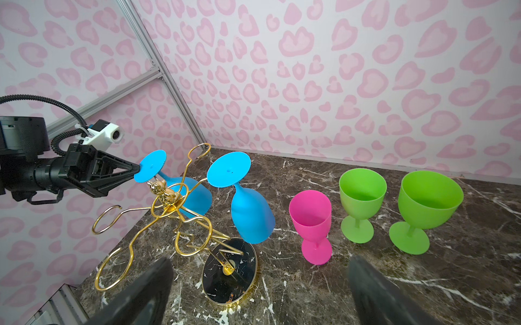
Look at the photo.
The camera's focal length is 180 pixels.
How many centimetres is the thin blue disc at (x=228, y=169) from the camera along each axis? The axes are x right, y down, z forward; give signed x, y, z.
[-4.9, 1.0, 29.5]
